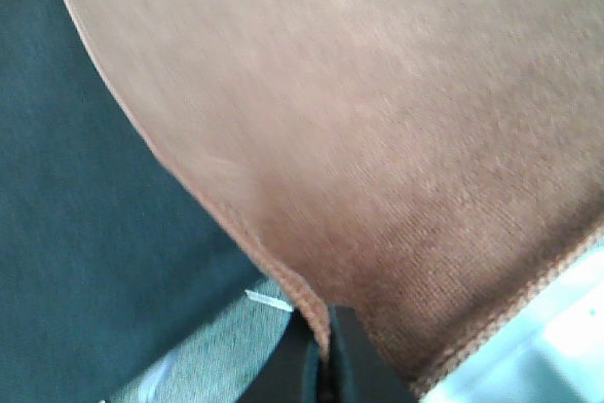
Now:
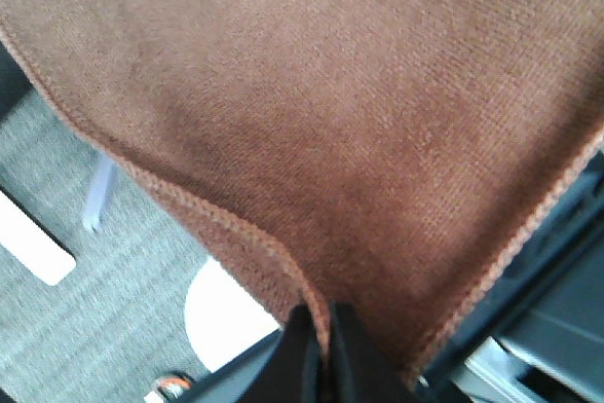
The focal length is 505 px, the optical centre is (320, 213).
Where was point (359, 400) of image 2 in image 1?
on the gripper
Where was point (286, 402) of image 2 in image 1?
on the gripper
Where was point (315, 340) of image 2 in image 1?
on the gripper
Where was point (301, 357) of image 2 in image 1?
on the gripper
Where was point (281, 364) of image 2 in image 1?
on the gripper
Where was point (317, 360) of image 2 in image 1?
on the gripper
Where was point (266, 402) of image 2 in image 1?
on the gripper
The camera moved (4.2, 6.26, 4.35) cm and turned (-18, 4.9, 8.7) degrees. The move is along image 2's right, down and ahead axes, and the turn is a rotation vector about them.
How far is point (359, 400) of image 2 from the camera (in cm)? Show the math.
Same point in image 1: it moves with the camera, so can't triangulate
Depth by eye ≈ 7.9 cm
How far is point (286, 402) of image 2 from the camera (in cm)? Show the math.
Same point in image 1: it moves with the camera, so can't triangulate
Depth by eye ≈ 7.8 cm
